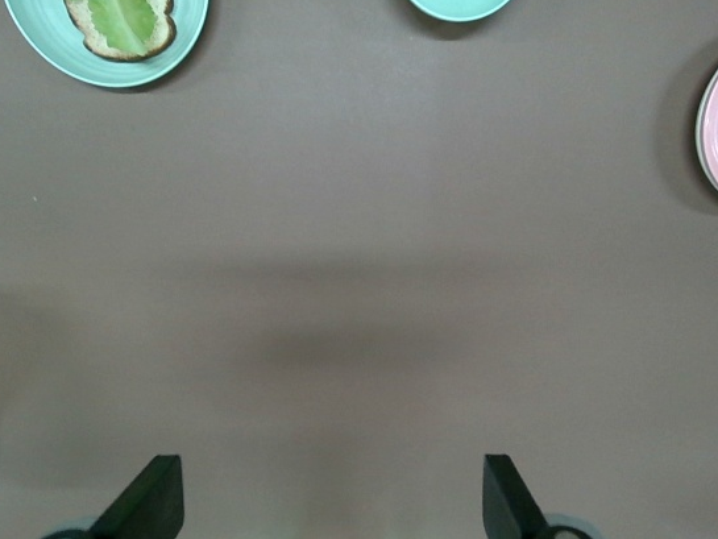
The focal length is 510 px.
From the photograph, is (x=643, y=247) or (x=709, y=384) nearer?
(x=643, y=247)

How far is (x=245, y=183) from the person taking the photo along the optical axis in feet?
1.853

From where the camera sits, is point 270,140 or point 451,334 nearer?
point 270,140

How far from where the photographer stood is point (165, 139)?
1.816 feet

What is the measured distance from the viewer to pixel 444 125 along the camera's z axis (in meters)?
0.552

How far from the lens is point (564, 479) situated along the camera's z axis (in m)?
0.654

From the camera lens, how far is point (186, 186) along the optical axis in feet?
1.855

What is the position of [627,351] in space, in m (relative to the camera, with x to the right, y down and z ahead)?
(0.328, 0.100, 0.614)

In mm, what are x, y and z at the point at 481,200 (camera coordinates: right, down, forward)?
(137, -77, 571)

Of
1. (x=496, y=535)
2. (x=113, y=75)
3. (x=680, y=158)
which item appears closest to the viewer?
(x=496, y=535)

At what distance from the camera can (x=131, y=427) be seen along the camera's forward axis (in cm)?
63.4

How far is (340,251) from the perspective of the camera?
0.583 meters

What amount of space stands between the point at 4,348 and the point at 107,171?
9.96 inches

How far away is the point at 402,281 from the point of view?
1.941ft

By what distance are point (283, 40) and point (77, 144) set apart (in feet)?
0.822

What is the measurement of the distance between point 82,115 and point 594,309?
61.6 centimetres

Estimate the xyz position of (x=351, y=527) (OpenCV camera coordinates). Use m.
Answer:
(-0.010, 0.341, 0.669)

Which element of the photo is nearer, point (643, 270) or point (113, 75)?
point (113, 75)

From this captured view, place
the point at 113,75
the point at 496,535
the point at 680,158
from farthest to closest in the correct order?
the point at 680,158 > the point at 113,75 > the point at 496,535

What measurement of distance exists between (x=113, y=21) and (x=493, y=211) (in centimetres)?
42.9

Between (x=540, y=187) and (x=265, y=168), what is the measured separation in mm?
307

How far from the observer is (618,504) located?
66.4 centimetres

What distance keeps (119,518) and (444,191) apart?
0.498m
